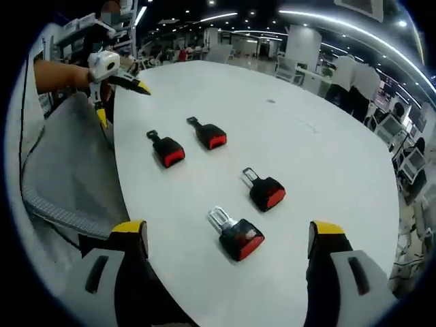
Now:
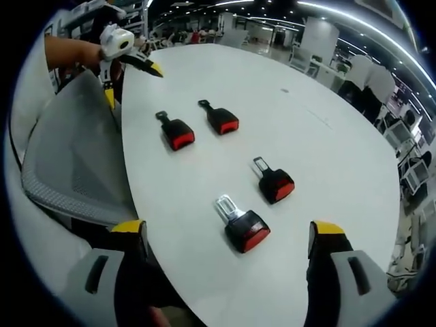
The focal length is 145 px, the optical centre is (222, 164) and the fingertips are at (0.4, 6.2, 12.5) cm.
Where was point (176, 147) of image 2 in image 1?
[167, 164]
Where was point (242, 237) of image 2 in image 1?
[237, 246]
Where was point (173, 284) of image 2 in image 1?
[172, 296]
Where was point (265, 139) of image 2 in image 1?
[253, 150]
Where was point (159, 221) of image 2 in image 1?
[155, 235]
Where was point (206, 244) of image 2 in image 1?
[201, 254]
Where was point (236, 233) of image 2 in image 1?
[231, 242]
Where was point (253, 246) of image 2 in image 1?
[248, 253]
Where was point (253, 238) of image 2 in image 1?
[248, 245]
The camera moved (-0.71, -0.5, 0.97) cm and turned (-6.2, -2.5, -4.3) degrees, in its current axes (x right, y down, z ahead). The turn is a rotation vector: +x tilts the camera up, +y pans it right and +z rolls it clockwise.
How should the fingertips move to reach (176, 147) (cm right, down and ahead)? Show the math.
Same point in image 1: (167, 164)
Lens distortion: small
With the camera's turn undone = (167, 164) rotated by (6.2, 2.5, 4.3) degrees = (174, 145)
Disparity in x = 174 - 176 = -2 px, too small to triangulate
Estimated depth ≈ 26.9 cm
Right of the camera ≈ -8.9 cm
Down from the camera ≈ -3.2 cm
From the fingertips = (right, down, depth) - fingertips = (-8.9, -3.2, 26.9) - (0.4, 6.2, 12.5) = (-9.3, -9.4, 14.4) cm
Between the fingers? no
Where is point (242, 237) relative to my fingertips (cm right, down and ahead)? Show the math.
Same point in image 1: (237, 246)
Lens distortion: too large to triangulate
Estimated depth ≈ 16.7 cm
Right of the camera ≈ 2.7 cm
Down from the camera ≈ 9.4 cm
From the fingertips = (right, down, depth) - fingertips = (2.7, 9.4, 16.7) - (0.4, 6.2, 12.5) = (2.3, 3.2, 4.2) cm
Between the fingers? no
